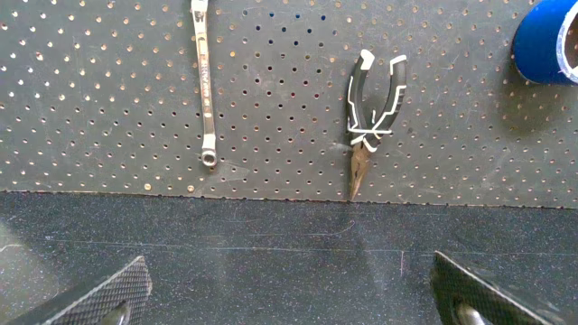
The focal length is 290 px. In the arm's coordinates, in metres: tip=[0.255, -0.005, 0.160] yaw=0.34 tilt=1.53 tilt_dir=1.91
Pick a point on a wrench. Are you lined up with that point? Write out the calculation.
Wrench: pixel (207, 81)
Going straight down, the gripper lands: below the picture
Gap right in the picture: about -0.092 m
Gap up in the picture: about 0.228 m
Picture right, in the arm's axes = (cos(yaw), sin(yaw)) = (cos(0.34), sin(0.34)) = (0.943, 0.333)
Picture up, in the arm's axes = (-sin(yaw), cos(yaw)) = (-0.333, 0.943)
Move = gap right * picture right + gap up * picture up = -0.092 * (0.943, 0.333) + 0.228 * (-0.333, 0.943) = (-0.163, 0.184) m
Target = tip + move = (0.255, -0.005) + (-0.163, 0.184) = (0.092, 0.179) m
Distance to move = sqrt((-0.163)^2 + 0.184^2) = 0.246 m
Lined up (within 0.02 m)? 0.246 >= 0.02, so no
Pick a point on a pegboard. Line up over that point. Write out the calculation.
Pegboard: pixel (90, 135)
Going straight down, the gripper lands: below the picture
Gap right in the picture: about -0.227 m
Gap up in the picture: about 0.219 m
Picture right, in the arm's axes = (cos(yaw), sin(yaw)) = (cos(0.34), sin(0.34)) = (0.943, 0.333)
Picture up, in the arm's axes = (-sin(yaw), cos(yaw)) = (-0.333, 0.943)
Move = gap right * picture right + gap up * picture up = -0.227 * (0.943, 0.333) + 0.219 * (-0.333, 0.943) = (-0.287, 0.131) m
Target = tip + move = (0.255, -0.005) + (-0.287, 0.131) = (-0.032, 0.126) m
Distance to move = sqrt((-0.287)^2 + 0.131^2) = 0.315 m
Lined up to begin with (within 0.02 m)? 0.315 >= 0.02, so no
